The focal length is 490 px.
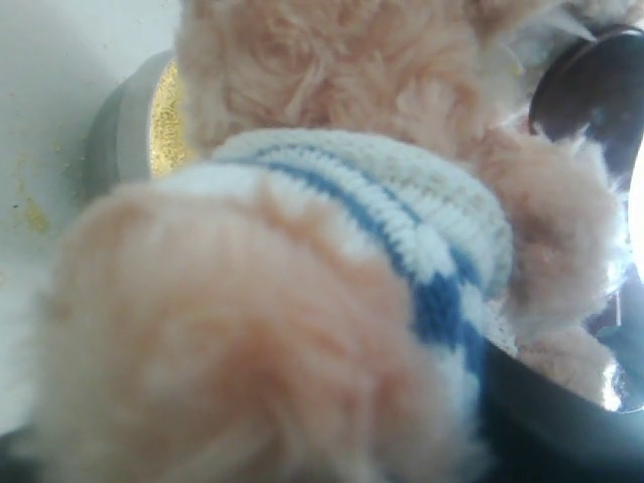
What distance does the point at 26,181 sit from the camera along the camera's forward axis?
22.6 cm

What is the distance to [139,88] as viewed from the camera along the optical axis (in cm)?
22.3

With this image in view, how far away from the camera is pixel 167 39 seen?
13.28 inches

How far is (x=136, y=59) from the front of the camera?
0.305 meters

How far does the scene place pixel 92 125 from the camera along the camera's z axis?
26.5cm

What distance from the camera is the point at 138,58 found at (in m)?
0.307

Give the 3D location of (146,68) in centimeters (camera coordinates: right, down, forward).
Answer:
(-8.2, -7.1, 23.5)

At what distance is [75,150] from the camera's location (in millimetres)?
254

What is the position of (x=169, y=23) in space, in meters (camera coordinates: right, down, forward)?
(-0.103, -0.134, 0.343)

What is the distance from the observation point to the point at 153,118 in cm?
21.7

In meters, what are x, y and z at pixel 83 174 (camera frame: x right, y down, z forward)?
(-0.120, -0.023, 0.253)

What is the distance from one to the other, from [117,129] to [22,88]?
0.181 feet

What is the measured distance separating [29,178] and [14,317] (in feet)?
0.204

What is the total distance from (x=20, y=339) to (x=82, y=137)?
4.09 inches

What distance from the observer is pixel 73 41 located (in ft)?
0.860
